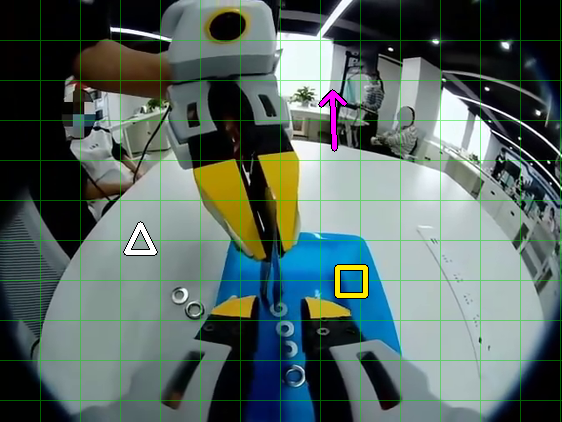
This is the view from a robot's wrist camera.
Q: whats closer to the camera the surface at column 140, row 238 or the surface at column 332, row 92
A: the surface at column 140, row 238
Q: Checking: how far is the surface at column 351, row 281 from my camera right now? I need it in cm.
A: ~16.5cm
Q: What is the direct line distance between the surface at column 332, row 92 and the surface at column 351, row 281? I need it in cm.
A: ~435.0cm
